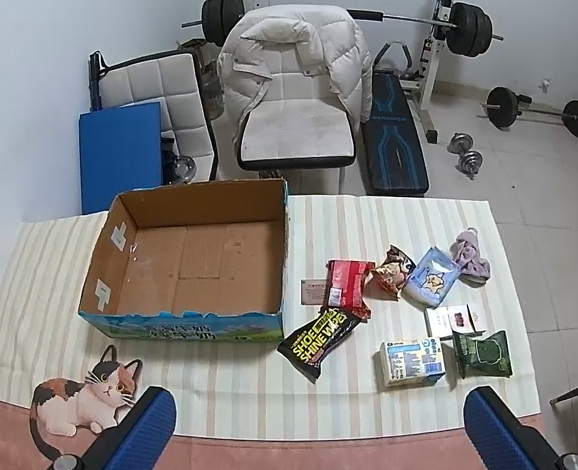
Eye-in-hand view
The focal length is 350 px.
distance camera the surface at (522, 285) Roughly 1.325 metres from the viewpoint.
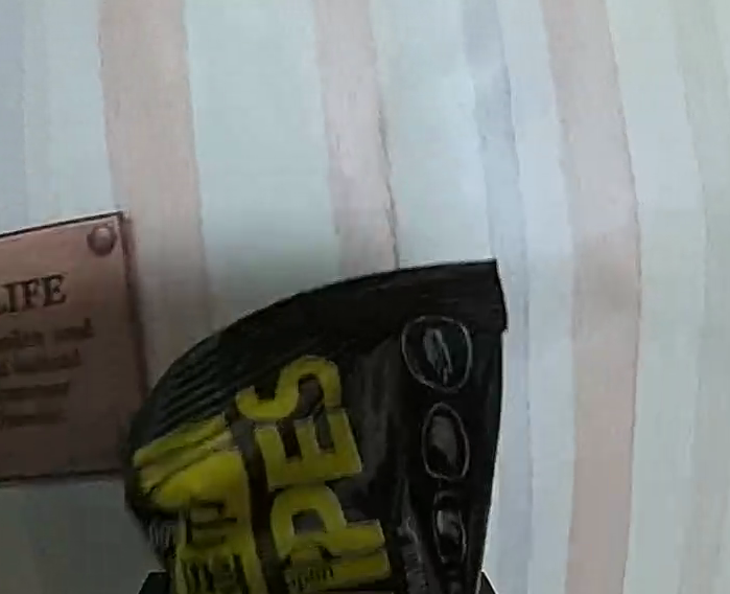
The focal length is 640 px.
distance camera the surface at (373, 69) Roughly 0.090 metres from the viewpoint.
